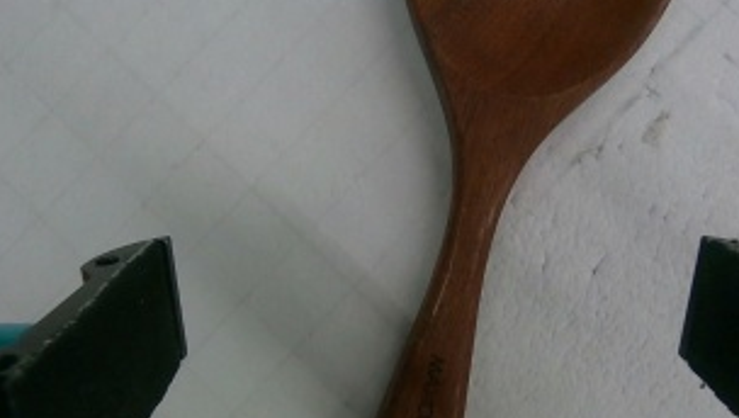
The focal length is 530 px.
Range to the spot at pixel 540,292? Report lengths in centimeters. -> Looks like 13.9 centimetres.
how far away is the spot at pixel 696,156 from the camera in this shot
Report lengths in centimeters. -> 14.1 centimetres or so.
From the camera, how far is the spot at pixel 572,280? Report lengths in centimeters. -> Looks like 13.9 centimetres.
